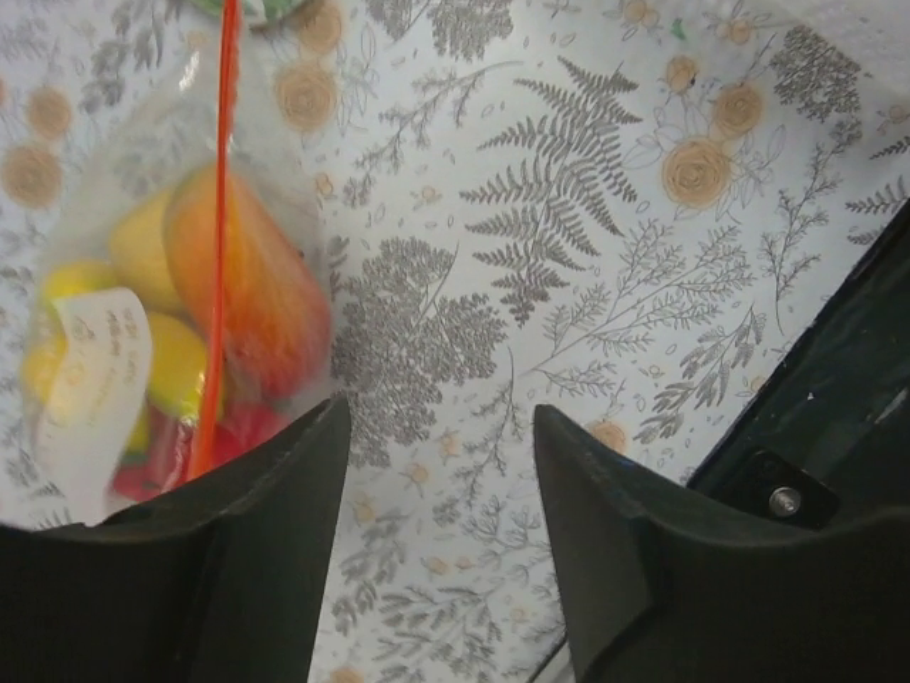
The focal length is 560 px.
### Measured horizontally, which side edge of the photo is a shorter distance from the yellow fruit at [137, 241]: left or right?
Left.

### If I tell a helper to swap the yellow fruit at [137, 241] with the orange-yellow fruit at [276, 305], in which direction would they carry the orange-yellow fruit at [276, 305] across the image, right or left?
Left.

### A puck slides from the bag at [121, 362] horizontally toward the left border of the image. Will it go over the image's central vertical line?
No.

